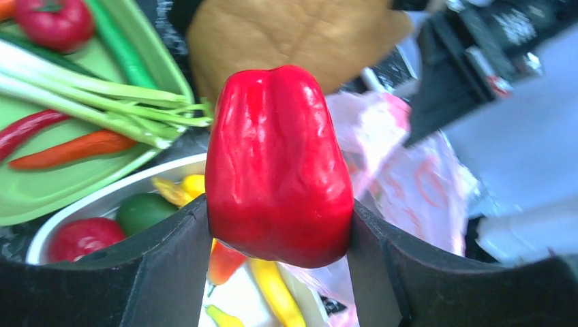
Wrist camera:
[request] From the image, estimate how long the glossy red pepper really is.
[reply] 8.5 centimetres
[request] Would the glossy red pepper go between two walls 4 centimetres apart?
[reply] no
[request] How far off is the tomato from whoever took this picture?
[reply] 35.5 centimetres
